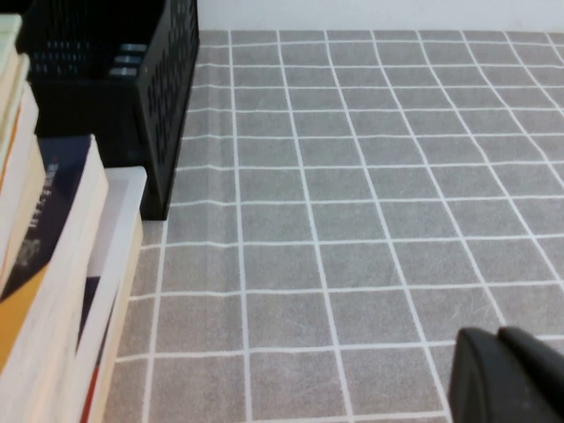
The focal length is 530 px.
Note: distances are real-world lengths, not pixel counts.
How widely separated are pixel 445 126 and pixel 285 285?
22.3 cm

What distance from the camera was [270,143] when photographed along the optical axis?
16.32 inches

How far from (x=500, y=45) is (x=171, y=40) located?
0.365 metres

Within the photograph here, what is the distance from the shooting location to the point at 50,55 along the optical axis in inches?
14.24

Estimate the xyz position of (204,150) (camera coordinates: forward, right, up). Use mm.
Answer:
(401, -57, 56)

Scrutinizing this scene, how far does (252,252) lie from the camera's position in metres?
0.330

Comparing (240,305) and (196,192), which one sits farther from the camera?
(196,192)

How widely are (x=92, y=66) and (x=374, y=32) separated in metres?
0.287

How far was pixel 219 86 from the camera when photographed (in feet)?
1.534

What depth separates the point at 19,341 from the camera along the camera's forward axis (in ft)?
0.586

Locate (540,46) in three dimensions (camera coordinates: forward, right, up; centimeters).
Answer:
(56.7, 27.4, 18.7)

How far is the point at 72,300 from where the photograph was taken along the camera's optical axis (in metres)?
0.219

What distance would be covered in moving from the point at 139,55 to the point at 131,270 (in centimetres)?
27.4

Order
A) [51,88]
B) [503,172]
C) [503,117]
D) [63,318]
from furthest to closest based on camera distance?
[503,117] → [503,172] → [51,88] → [63,318]

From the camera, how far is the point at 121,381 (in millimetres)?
263

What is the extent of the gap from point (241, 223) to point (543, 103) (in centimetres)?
31.3

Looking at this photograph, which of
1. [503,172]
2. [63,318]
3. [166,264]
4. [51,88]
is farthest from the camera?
[503,172]

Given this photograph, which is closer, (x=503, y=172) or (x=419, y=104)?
(x=503, y=172)

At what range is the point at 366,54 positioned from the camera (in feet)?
1.728

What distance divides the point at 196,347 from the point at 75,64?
9.78 inches

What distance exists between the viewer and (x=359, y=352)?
0.284 meters

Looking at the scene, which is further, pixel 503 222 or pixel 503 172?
pixel 503 172

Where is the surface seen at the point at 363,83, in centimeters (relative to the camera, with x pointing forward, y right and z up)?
(48.9, 7.6, 12.8)
